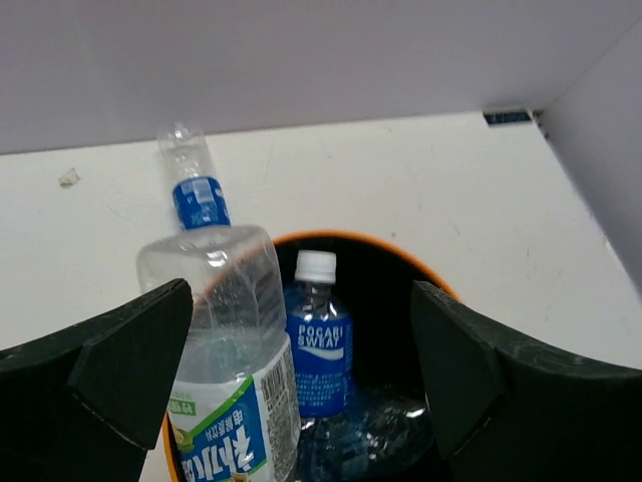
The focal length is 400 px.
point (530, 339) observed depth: 88 mm
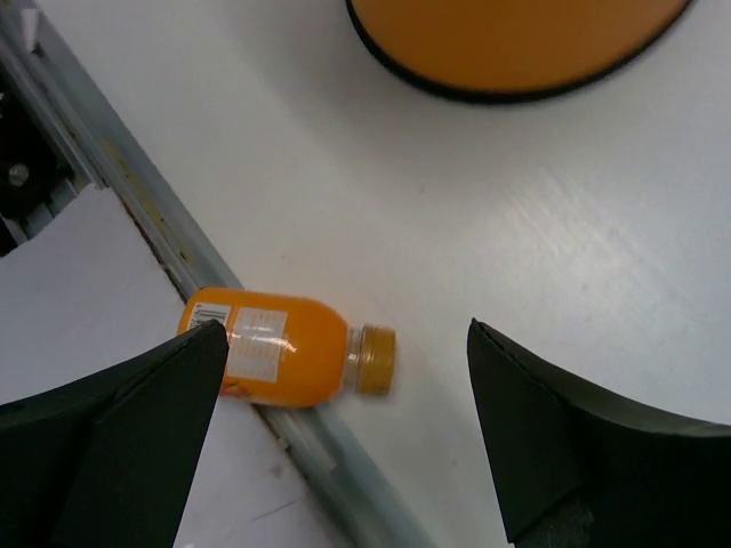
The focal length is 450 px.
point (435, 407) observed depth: 270 mm
